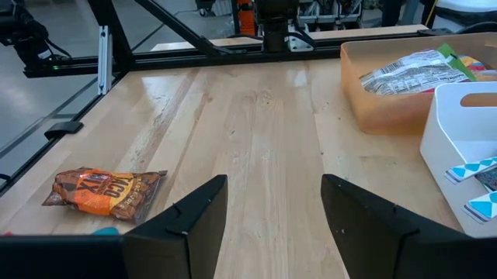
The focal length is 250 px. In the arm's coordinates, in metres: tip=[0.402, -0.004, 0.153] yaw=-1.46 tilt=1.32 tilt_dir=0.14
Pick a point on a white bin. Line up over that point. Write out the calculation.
White bin: at (460, 136)
Going straight down, the gripper lands: below the image
Offset right in the image ≈ 0.240 m
Offset up in the image ≈ 0.178 m
Image right, in the arm's axes = (cos(yaw), sin(yaw)) = (cos(-1.46), sin(-1.46)) = (0.111, -0.994)
Image up, in the arm's axes = (-sin(yaw), cos(yaw)) = (0.994, 0.111)
Move = offset right × image right + offset up × image up = 0.240 × (0.111, -0.994) + 0.178 × (0.994, 0.111) = (0.204, -0.219) m
Goal = tip + move = (0.402, -0.004) + (0.204, -0.219) = (0.606, -0.223) m
Length of the move = √(0.204² + (-0.219)²) = 0.299 m
Lined up before moving (within 0.02 m)? 0.299 ≥ 0.02, so no
